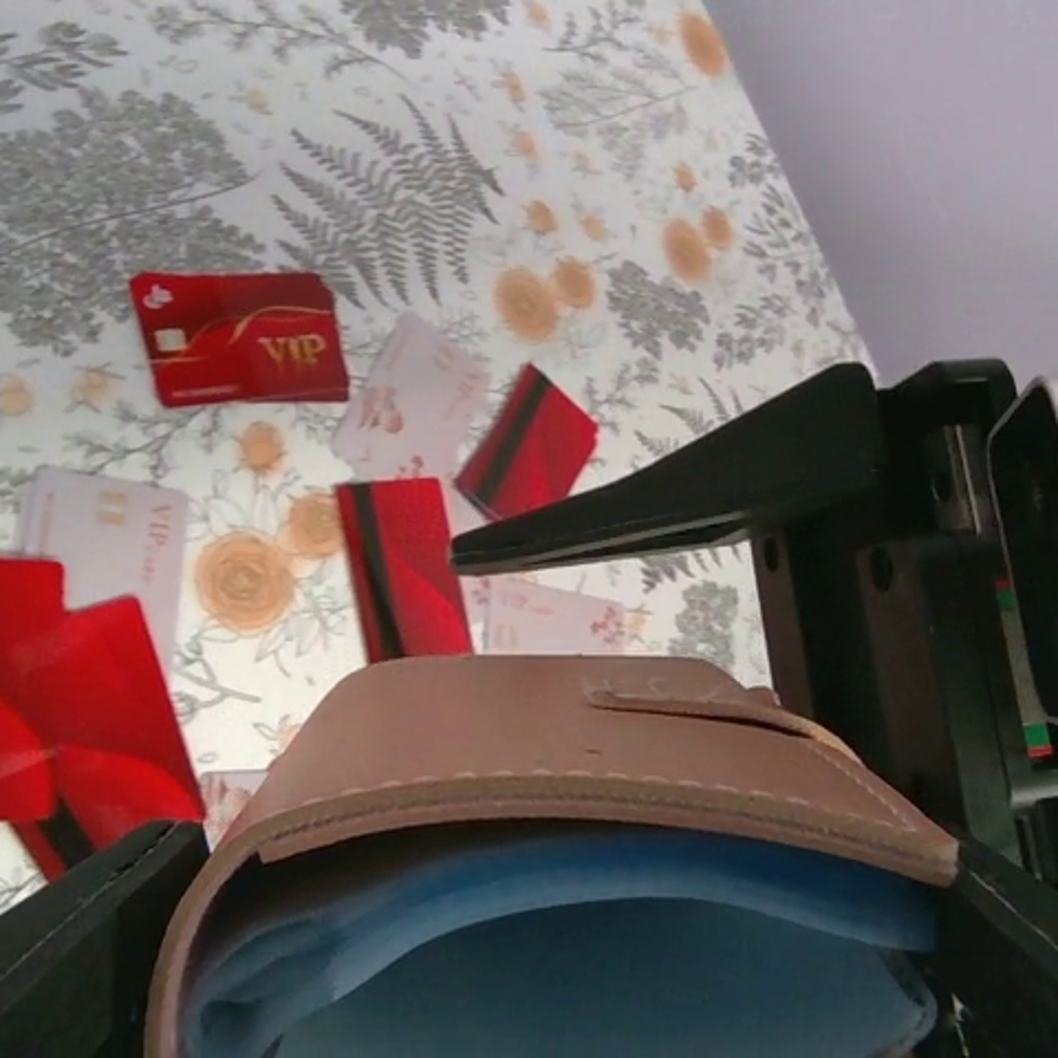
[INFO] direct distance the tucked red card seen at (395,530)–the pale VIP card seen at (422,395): 6.8 cm.
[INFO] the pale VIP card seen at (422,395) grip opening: 5.5 cm.
